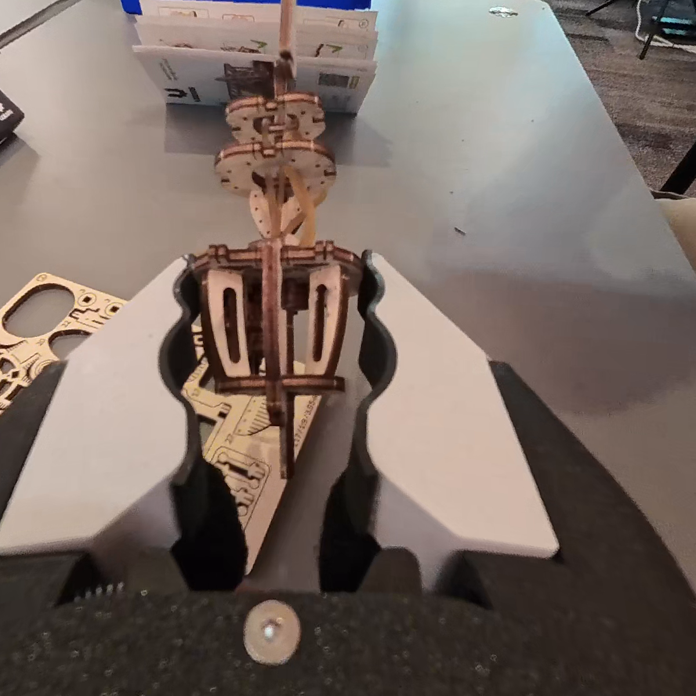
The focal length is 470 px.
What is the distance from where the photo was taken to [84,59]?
1.300ft

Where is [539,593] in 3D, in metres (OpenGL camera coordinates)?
(0.022, -0.029, -0.064)

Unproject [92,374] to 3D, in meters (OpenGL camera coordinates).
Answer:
(-0.049, -0.005, -0.084)

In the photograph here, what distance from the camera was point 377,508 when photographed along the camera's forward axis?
76 millimetres

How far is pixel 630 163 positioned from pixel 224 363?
39.3 centimetres

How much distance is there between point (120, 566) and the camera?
2.51 inches

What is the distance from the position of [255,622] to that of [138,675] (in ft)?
0.041

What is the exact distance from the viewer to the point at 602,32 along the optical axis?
8.302 feet

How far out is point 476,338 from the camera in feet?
0.825

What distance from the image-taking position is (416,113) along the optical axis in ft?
1.302

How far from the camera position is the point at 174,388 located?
0.085 metres

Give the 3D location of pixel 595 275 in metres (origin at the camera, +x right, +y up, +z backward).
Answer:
(0.140, 0.045, -0.295)

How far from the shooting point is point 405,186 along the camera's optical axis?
0.329 metres

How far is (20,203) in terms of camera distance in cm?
26.5
